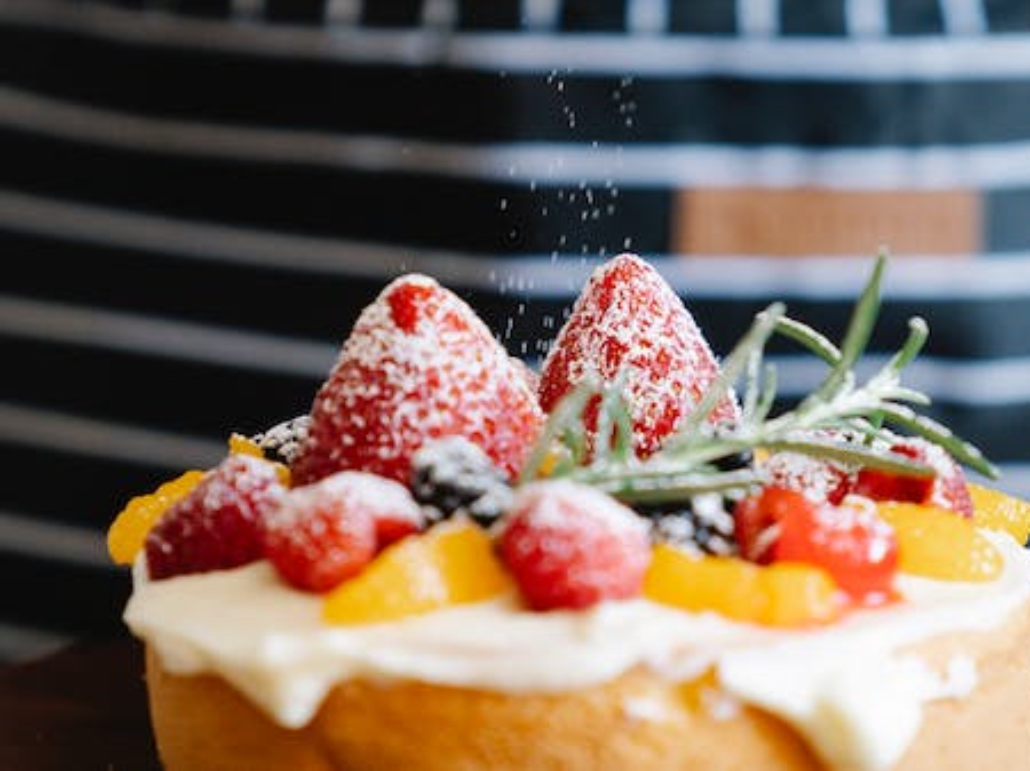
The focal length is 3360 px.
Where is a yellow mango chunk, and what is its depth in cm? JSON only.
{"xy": [420, 577], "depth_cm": 55.7}
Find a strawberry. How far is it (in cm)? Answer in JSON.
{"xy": [417, 390], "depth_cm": 59.5}
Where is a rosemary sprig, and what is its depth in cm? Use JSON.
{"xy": [758, 431], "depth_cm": 58.6}
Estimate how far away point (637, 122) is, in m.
0.77
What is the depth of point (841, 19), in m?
0.79
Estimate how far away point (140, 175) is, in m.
0.81
